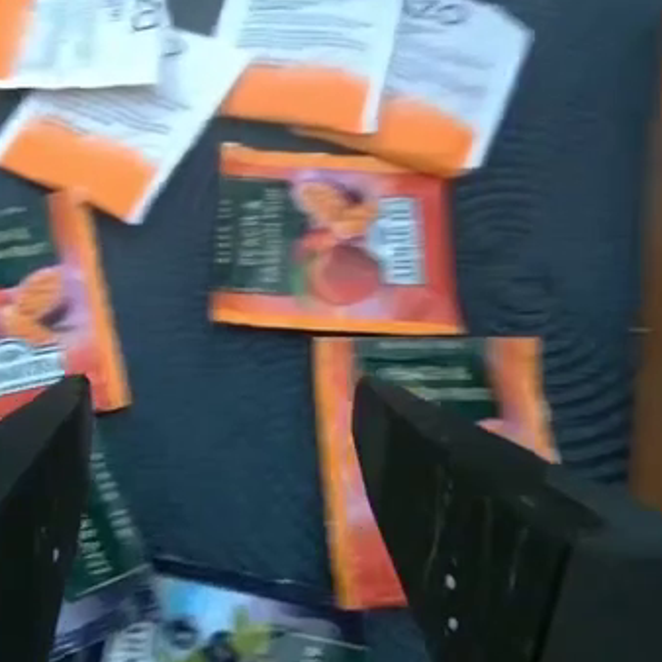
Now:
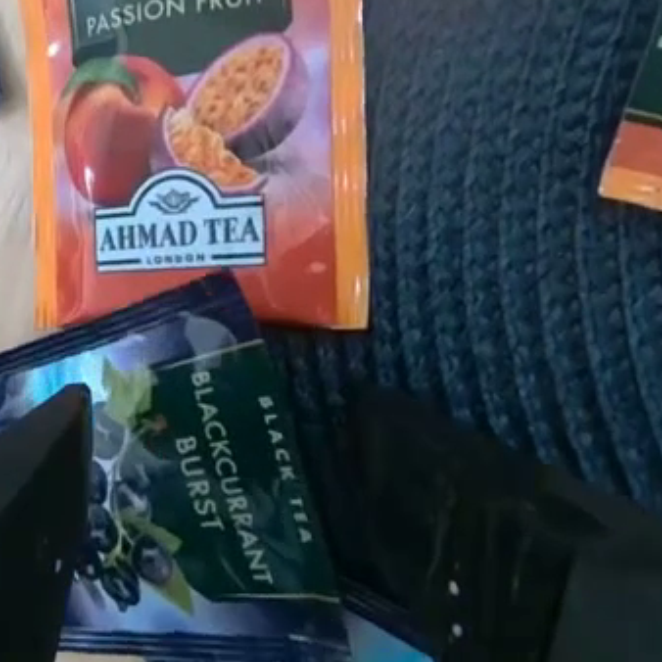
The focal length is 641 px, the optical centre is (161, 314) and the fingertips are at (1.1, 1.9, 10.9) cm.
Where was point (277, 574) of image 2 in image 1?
[114, 563]
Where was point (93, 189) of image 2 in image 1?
out of view
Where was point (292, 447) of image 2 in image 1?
[115, 479]
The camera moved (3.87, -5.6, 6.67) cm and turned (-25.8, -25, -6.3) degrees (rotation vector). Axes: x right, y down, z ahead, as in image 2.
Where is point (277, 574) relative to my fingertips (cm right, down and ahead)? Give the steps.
In image 1: (114, 563)
Lens distortion: small
Without the rotation = (114, 563) rotated by (25.8, 25, 6.3) degrees = (391, 274)
Parallax in y = 274 - 574 = -300 px
Pixels from centre = 274 - 314 = -40 px
Depth = (focal length * move down - pixels from centre * move ahead) / parallax = (641 * (-5.6) - (-40) * 6.67) / (-300) = (-3589.6 - (-266.8)) / (-300) = -3322.8 / (-300) = 11.1 cm
Right of the camera = (x - centre x) * depth / focal length = (277 - 161) * 11.1 / 641 = 2.0 cm
Down from the camera = (y - centre y) * depth / focal length = (574 - 314) * 11.1 / 641 = 4.5 cm
Offset = (right, down, depth) - fingertips = (2.0, 4.5, 11.1) - (1.1, 1.9, 10.9) = (0.9, 2.6, 0.2) cm
If I closed now, would that point be between the fingertips? no
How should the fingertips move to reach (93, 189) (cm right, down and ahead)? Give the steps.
In image 1: out of view, so can't triangulate
Depth ≈ 12.1 cm
Right of the camera = (x - centre x) * depth / focal length = (93 - 161) * 12.1 / 641 = -1.3 cm
Down from the camera = (y - centre y) * depth / focal length = (189 - 314) * 12.1 / 641 = -2.4 cm
Offset = (right, down, depth) - fingertips = (-1.3, -2.4, 12.1) - (1.1, 1.9, 10.9) = (-2.4, -4.3, 1.2) cm
If I closed now, would that point be between the fingertips? no
